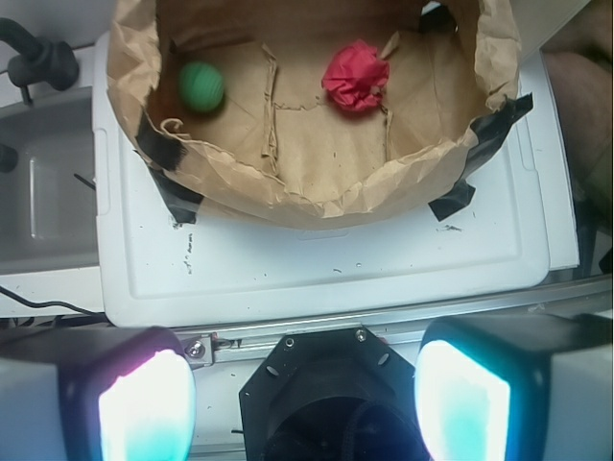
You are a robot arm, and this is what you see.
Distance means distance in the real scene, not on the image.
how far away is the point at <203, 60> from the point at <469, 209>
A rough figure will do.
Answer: The segment joining the point at <469, 209> and the point at <203, 60> has a length of 28 centimetres.
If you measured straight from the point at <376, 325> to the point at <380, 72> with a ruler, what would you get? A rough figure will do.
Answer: Measured point to point, the point at <376, 325> and the point at <380, 72> are 21 centimetres apart.
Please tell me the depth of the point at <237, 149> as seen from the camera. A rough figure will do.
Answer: In this image, the depth of the point at <237, 149> is roughly 28 centimetres.
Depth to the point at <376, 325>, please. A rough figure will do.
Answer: Seen from the camera, the point at <376, 325> lies at a depth of 28 centimetres.
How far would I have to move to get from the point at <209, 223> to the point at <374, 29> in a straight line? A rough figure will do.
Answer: The segment joining the point at <209, 223> and the point at <374, 29> has a length of 24 centimetres.
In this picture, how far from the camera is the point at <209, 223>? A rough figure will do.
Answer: Along the camera's viewing axis, the point at <209, 223> is 29 centimetres out.
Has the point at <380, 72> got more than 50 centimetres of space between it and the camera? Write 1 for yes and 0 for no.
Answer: 0
